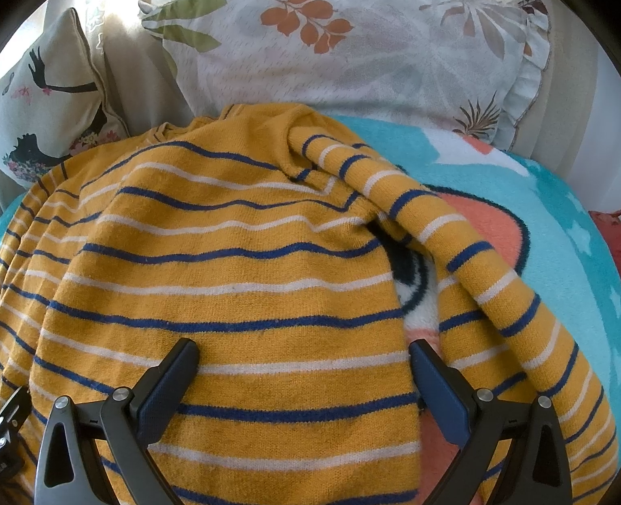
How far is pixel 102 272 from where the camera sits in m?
0.110

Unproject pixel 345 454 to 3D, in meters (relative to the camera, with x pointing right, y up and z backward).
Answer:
(0.015, -0.080, -0.075)

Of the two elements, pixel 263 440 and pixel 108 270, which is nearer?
pixel 263 440

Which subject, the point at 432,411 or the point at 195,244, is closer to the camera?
the point at 432,411

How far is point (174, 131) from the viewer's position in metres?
0.254

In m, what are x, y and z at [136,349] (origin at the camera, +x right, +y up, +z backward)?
(-0.087, -0.047, -0.095)

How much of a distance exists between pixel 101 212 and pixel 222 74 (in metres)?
0.191

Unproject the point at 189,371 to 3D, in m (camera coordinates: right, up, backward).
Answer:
(-0.051, -0.050, -0.088)

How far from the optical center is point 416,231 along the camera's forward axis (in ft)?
0.373

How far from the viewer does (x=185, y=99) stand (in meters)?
0.248

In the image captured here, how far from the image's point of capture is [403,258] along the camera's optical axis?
13.7cm

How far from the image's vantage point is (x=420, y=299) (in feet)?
0.400

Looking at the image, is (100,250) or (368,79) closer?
(100,250)

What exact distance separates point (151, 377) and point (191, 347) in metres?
0.025

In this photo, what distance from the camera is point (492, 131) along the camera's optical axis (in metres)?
0.241

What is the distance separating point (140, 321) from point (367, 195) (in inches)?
5.53

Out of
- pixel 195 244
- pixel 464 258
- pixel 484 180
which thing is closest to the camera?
pixel 464 258

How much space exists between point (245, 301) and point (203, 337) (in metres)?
0.027

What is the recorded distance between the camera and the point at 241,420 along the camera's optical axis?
0.274ft

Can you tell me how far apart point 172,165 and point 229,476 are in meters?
0.181

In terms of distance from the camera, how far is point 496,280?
0.087 metres

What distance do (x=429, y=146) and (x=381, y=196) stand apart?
15.1 cm

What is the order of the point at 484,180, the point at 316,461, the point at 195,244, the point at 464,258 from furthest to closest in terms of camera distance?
the point at 484,180 > the point at 195,244 > the point at 464,258 > the point at 316,461
